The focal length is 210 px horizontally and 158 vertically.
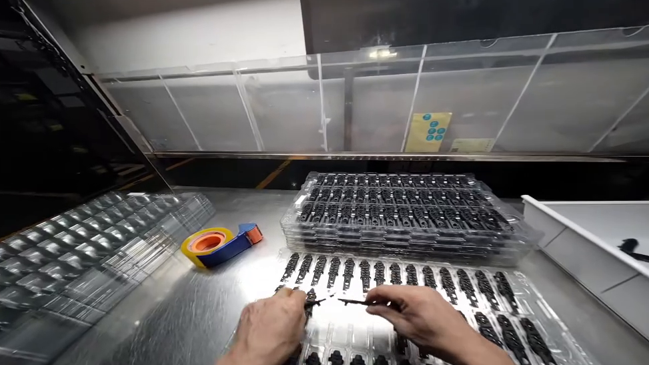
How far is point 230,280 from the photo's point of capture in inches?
15.88

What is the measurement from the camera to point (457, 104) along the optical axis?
0.531 meters

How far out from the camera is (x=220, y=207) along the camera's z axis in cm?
69.2

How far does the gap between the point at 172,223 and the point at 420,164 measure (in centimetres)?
94.7

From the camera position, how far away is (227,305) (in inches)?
13.68

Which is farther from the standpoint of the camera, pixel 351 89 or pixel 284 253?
pixel 351 89

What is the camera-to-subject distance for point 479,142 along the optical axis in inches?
23.04

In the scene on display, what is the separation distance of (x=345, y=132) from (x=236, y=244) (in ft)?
1.590

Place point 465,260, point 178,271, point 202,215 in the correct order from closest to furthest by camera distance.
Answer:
1. point 465,260
2. point 178,271
3. point 202,215

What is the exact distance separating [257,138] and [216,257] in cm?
46.4

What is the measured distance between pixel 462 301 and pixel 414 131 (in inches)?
20.13

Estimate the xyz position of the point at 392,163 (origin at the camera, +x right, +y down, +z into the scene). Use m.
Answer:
(0.310, -0.111, 0.993)

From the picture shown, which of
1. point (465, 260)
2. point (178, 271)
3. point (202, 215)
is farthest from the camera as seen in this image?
point (202, 215)

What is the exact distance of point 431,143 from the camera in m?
0.597

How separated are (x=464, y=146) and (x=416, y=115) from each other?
0.173 m

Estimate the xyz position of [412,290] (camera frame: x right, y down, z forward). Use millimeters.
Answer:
(104, 170, 231)

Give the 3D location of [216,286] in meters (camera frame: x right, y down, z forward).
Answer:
(-0.220, 0.279, 0.389)

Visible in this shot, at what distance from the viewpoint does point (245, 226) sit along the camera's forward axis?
49.3 centimetres

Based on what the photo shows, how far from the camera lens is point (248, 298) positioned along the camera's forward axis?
1.173ft

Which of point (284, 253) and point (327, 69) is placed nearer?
point (284, 253)

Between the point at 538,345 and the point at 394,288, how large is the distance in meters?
0.251

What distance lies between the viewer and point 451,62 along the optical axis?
47.5 centimetres
